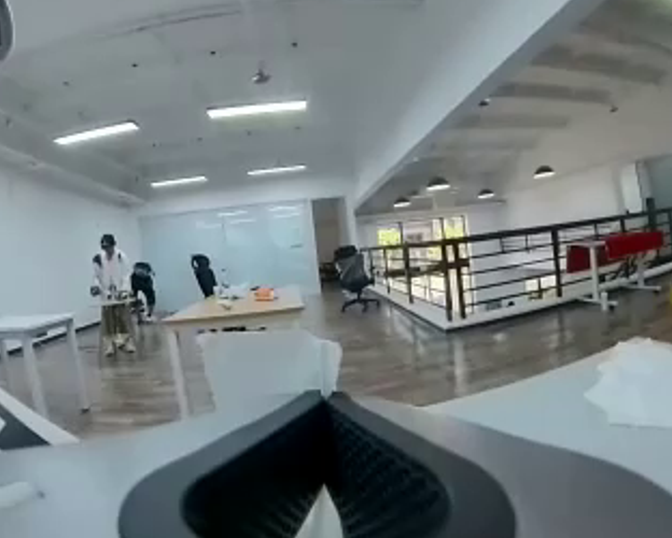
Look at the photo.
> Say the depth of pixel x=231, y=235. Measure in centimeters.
About 551.1 centimeters.
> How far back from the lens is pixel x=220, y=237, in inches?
Around 217.5 inches.
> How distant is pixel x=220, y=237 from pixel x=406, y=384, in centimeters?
Roughly 428.5 centimeters in a straight line.
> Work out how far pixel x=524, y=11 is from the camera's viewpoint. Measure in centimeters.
The camera is 143.4 centimeters from pixel x=524, y=11.
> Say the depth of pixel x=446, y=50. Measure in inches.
It's roughly 94.7 inches from the lens.
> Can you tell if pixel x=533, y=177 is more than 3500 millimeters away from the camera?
Yes.
